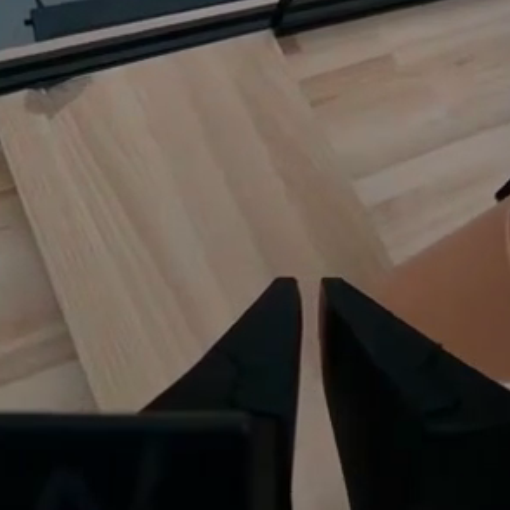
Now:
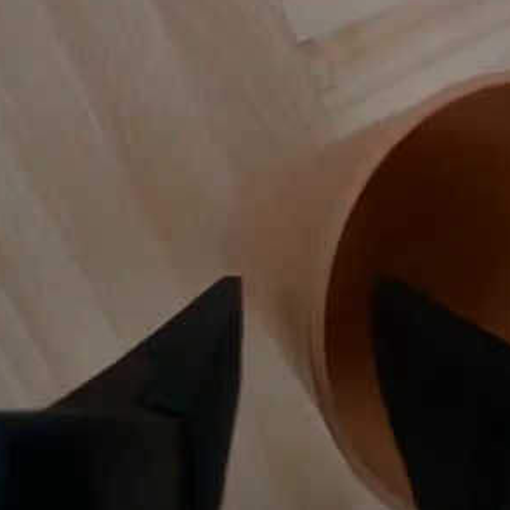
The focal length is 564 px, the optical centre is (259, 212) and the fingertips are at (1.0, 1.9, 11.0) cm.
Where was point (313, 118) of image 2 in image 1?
[375, 251]
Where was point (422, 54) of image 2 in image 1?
[435, 219]
